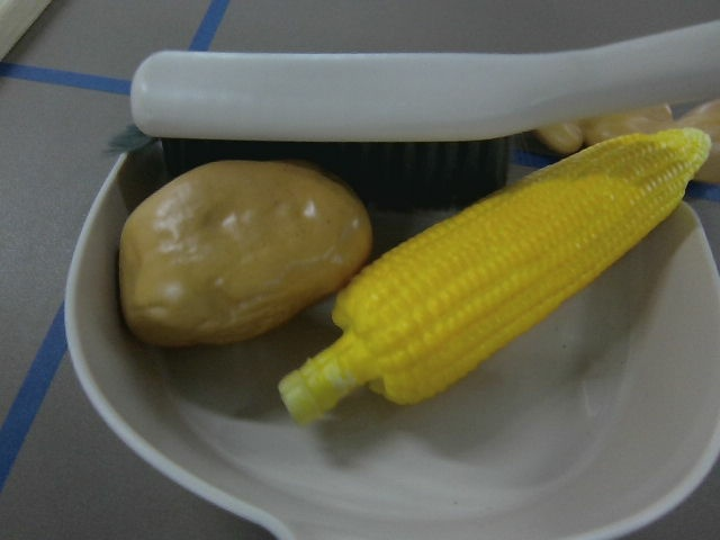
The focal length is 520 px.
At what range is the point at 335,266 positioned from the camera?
0.581 ft

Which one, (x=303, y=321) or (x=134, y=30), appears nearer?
(x=303, y=321)

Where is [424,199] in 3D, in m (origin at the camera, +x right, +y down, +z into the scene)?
(0.028, -0.033, 0.232)

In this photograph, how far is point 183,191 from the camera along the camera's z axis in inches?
7.00

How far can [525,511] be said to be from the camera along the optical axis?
0.178m

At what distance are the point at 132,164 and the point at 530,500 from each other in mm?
195

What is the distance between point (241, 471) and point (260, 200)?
94 millimetres

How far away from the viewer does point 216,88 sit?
17.3 cm

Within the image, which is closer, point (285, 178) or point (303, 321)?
point (285, 178)

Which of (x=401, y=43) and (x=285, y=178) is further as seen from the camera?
(x=401, y=43)

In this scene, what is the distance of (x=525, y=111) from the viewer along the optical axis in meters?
0.171

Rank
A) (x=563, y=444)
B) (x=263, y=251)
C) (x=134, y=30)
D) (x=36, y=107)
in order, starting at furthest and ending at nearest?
(x=134, y=30)
(x=36, y=107)
(x=563, y=444)
(x=263, y=251)

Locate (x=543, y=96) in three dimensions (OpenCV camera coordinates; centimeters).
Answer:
(5.9, -5.7, 16.9)

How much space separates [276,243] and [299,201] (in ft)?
0.057

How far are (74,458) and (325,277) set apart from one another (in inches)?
4.41

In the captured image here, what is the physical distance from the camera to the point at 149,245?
6.79 inches

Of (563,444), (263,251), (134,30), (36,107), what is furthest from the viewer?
(134,30)

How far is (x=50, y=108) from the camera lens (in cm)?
26.3

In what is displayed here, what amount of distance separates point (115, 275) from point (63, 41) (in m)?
0.179

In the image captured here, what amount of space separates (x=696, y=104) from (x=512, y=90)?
18.3 centimetres

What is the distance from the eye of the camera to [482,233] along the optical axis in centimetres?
18.1

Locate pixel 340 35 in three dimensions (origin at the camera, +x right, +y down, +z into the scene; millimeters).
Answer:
(-12, -136, 299)

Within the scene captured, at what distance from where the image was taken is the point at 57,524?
17.7 cm
